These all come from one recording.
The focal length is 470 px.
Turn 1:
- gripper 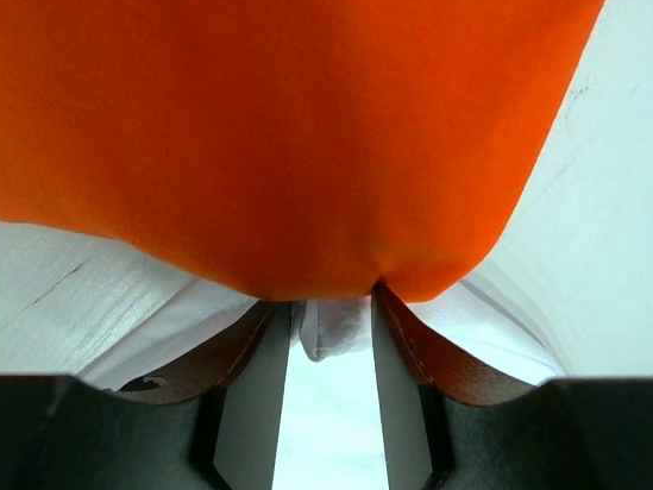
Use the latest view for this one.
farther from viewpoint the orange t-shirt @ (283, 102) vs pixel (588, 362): pixel (588, 362)
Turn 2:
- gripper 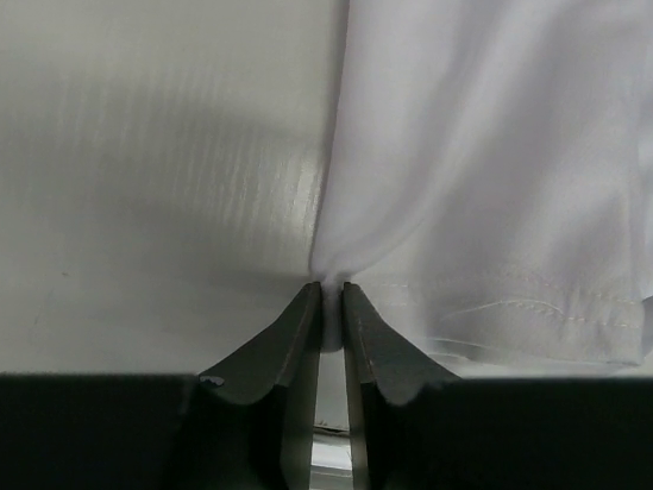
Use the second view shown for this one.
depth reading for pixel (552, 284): 0.16 m
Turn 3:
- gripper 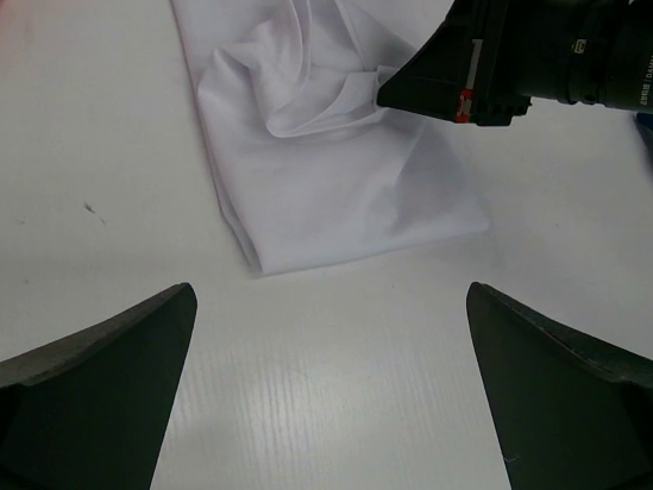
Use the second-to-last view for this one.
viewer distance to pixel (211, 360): 0.15 m
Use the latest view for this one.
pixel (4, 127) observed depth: 0.26 m
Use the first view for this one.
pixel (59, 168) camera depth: 0.11 m
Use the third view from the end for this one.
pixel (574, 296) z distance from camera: 0.21 m
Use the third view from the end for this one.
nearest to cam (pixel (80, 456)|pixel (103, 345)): pixel (80, 456)
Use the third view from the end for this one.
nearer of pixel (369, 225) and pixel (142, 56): pixel (142, 56)
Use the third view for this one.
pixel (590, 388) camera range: 0.08 m
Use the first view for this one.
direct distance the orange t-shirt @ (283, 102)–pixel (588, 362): 0.21 m
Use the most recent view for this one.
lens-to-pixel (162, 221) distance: 0.28 m
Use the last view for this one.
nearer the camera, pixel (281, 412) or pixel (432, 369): pixel (281, 412)
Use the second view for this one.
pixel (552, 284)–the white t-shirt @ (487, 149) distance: 0.05 m
